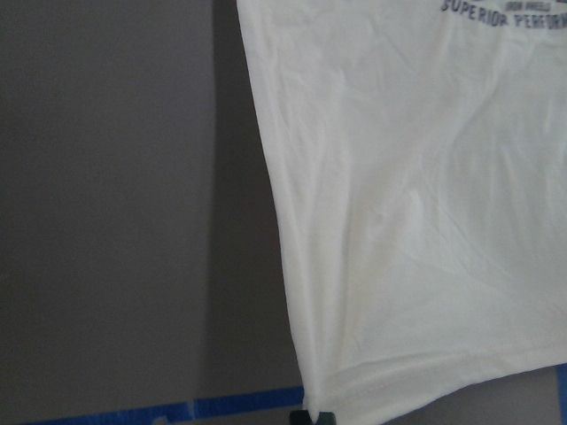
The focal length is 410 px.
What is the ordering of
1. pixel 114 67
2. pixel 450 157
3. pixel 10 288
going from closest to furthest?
pixel 10 288 < pixel 114 67 < pixel 450 157

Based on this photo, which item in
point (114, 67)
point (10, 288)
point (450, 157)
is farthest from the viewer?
point (450, 157)

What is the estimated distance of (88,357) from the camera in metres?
0.20

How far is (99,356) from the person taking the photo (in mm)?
203

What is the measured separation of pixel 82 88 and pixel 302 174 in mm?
124

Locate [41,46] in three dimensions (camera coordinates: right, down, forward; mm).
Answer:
(-126, -87, 212)

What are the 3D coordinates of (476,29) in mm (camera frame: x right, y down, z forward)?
(123, -119, 263)

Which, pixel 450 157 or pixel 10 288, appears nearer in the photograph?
pixel 10 288

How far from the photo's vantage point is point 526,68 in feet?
0.89

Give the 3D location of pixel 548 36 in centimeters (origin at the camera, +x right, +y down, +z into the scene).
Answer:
(17.8, -12.0, 27.5)

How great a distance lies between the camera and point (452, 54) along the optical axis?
0.26 metres

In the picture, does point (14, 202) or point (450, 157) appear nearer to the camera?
point (14, 202)

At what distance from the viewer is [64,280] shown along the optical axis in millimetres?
203

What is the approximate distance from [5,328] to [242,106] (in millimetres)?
162

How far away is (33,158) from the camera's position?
0.21 meters

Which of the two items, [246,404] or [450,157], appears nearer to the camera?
[246,404]

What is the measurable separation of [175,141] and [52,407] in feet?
0.47

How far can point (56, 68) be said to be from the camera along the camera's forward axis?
0.21 m

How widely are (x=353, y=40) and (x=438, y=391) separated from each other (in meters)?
0.21

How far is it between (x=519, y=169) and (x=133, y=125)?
0.23 meters

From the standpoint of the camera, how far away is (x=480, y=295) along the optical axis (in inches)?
9.75

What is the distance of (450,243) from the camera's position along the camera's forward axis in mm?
247

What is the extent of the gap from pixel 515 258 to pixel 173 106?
8.78 inches
